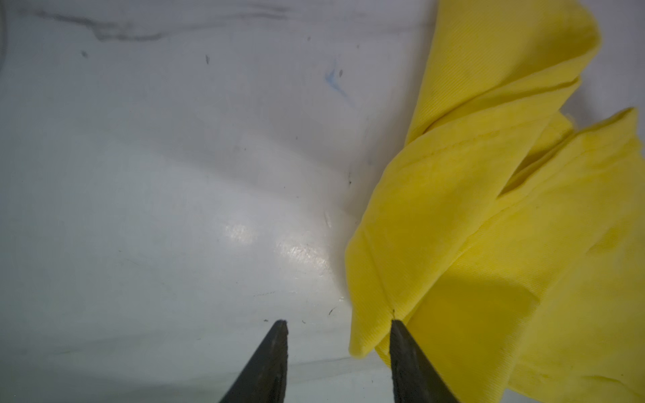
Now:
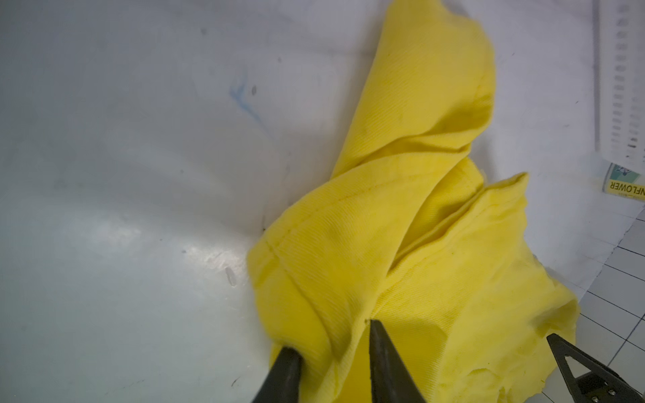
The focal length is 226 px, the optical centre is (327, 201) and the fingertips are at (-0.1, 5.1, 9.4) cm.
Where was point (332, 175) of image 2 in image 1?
[407, 138]
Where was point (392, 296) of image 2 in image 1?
[467, 249]
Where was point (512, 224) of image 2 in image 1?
[623, 173]
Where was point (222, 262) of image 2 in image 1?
[320, 209]
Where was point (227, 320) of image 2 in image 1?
[325, 255]
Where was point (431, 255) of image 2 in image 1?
[509, 206]
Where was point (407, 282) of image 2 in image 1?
[483, 236]
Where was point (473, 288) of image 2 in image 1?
[570, 248]
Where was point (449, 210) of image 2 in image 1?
[530, 160]
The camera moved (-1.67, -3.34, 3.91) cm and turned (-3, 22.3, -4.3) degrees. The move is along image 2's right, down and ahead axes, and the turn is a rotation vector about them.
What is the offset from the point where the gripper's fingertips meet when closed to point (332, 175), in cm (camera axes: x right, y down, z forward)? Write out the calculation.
Same point in image 1: (407, 138)
Lens distortion: small
With the camera's turn undone = (407, 138) rotated by (3, -22.3, 4.3) degrees = (321, 132)
Disparity in y = 132 - 175 = -43 px
Pixels from centre = 132 - 201 = -69 px
Depth = (focal length · move down - pixels from centre · move ahead) / disparity = (226 · (-3.34) - (-69) · 3.91) / (-43) = (-754.84 - (-269.79)) / (-43) = -485.05 / (-43) = 11.3 cm
Right of the camera = (x - centre x) · depth / focal length = (332 - 327) · 11.3 / 226 = 0.2 cm
Down from the camera = (y - centre y) · depth / focal length = (175 - 201) · 11.3 / 226 = -1.3 cm
From the fingertips = (right, down, depth) - fingertips = (0.2, -1.3, 11.3) - (-0.1, 5.1, 9.4) = (0.3, -6.4, 1.9) cm
If I closed now, would that point be between the fingertips? no
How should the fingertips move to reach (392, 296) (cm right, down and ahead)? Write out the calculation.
Same point in image 1: (467, 249)
Lens distortion: small
With the camera's turn undone = (467, 249) rotated by (3, -22.3, 4.3) degrees = (361, 237)
Disparity in y = 237 - 296 = -59 px
Pixels from centre = 237 - 201 = 36 px
Depth = (focal length · move down - pixels from centre · move ahead) / disparity = (226 · (-3.34) - 36 · 3.91) / (-59) = (-754.84 - 140.76) / (-59) = -895.6 / (-59) = 15.2 cm
Right of the camera ≈ 4.3 cm
Down from the camera ≈ 6.0 cm
From the fingertips = (right, down, depth) - fingertips = (4.3, 6.0, 15.2) - (-0.1, 5.1, 9.4) = (4.4, 0.9, 5.8) cm
If I closed now, would that point be between the fingertips? no
